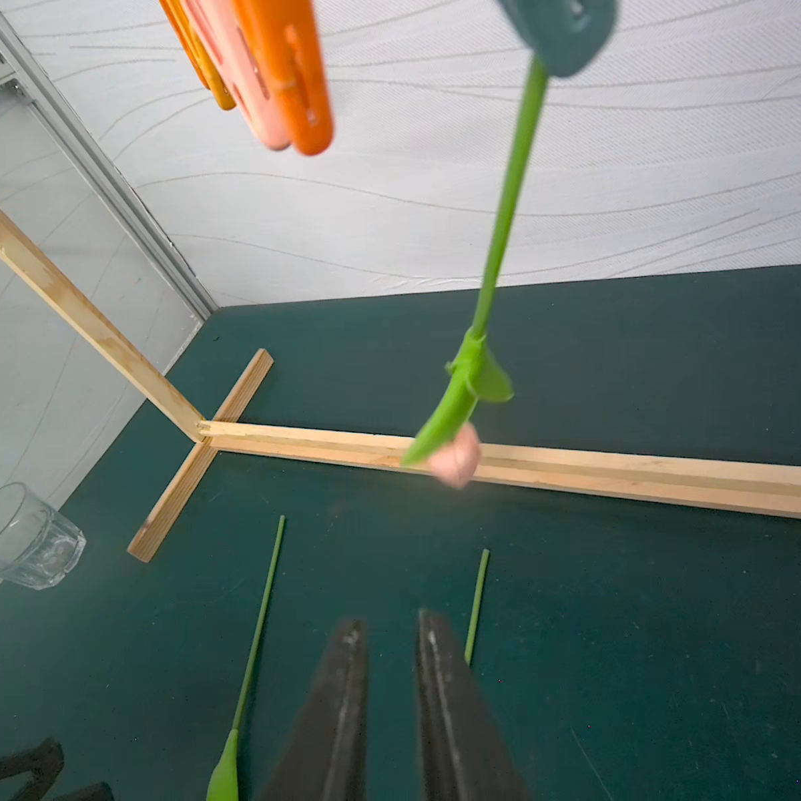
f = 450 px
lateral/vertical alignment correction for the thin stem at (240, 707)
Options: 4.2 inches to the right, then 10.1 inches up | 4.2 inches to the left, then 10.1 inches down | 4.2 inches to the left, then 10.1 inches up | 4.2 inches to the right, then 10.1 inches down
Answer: 4.2 inches to the left, then 10.1 inches down
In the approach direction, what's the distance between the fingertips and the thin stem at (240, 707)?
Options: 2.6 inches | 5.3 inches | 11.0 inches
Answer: 5.3 inches
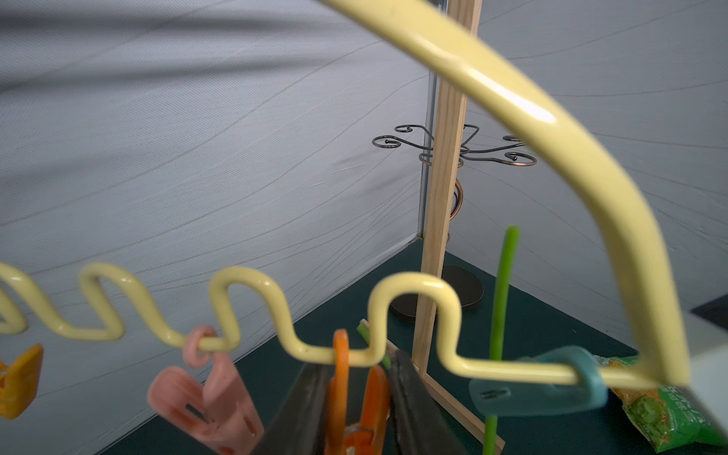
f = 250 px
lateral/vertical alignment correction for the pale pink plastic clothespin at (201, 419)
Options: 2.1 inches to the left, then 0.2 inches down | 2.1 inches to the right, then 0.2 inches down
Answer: 2.1 inches to the left, then 0.2 inches down
